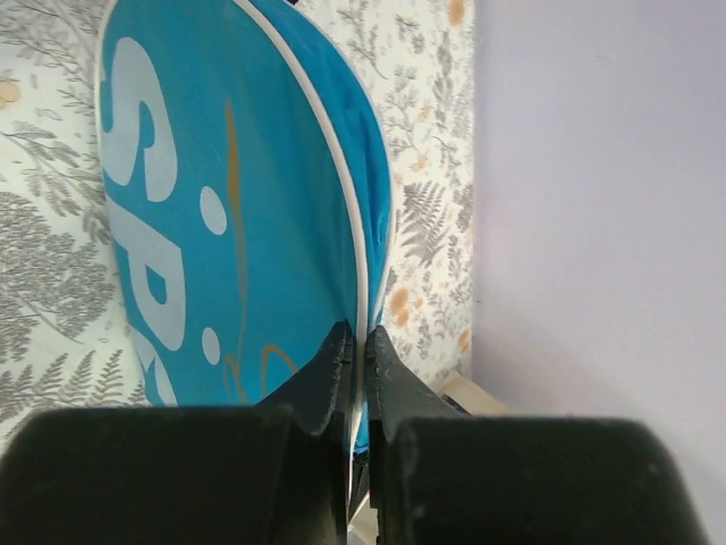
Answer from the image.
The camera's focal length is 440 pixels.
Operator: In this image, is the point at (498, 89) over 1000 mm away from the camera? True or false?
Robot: false
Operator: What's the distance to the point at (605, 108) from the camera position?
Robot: roughly 458 mm
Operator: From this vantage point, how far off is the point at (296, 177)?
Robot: roughly 160 mm
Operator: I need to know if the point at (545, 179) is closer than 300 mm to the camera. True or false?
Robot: false
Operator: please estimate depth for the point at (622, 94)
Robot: roughly 440 mm
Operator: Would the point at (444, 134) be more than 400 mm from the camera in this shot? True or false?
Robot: true
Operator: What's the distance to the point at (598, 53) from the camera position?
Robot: roughly 431 mm
